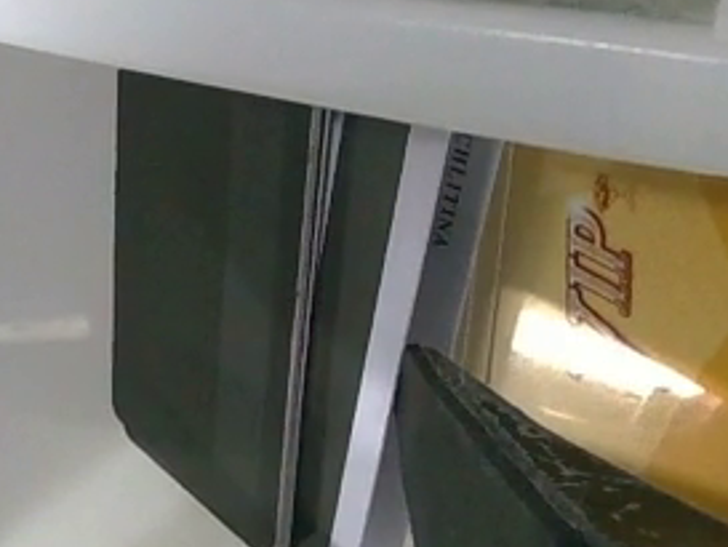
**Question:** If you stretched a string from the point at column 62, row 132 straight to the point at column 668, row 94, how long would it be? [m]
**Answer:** I'd say 0.110 m.

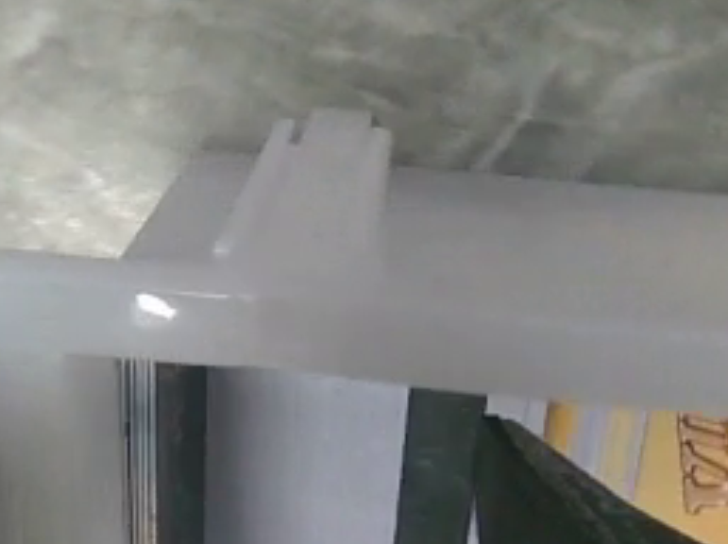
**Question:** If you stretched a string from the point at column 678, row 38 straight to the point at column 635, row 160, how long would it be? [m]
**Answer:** I'd say 0.021 m.

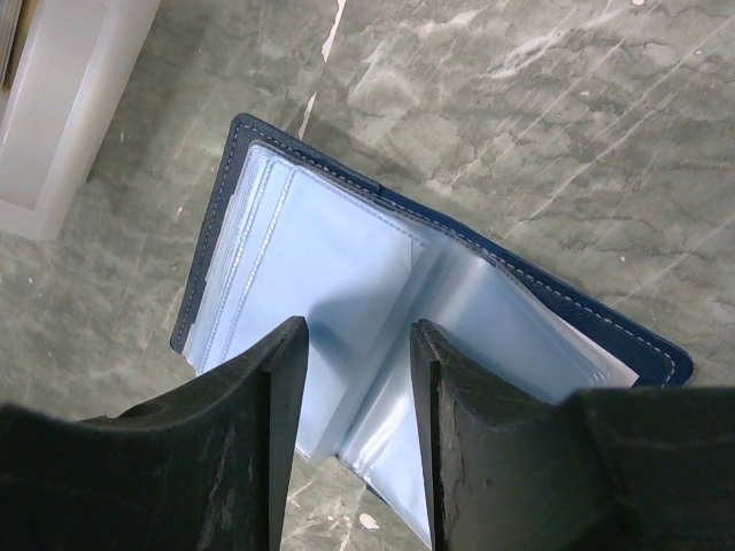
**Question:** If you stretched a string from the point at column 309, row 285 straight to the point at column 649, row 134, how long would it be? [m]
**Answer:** I'd say 0.108 m.

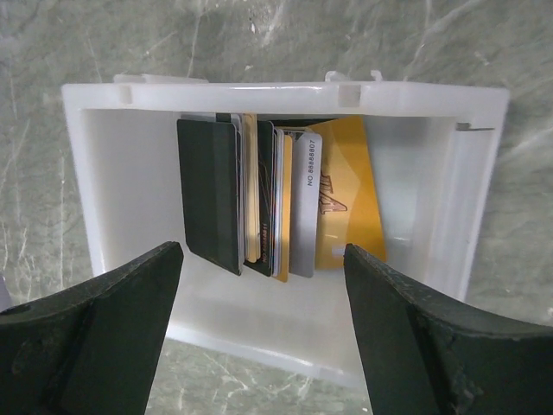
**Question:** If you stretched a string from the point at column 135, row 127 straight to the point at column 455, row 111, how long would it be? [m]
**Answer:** I'd say 0.145 m.

